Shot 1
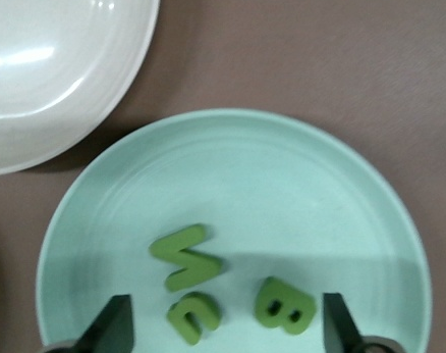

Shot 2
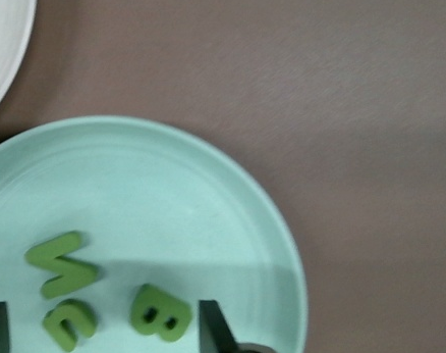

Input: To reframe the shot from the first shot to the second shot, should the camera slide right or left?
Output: right
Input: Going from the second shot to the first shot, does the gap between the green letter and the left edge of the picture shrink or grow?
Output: grow
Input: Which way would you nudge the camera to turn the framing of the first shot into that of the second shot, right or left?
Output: right
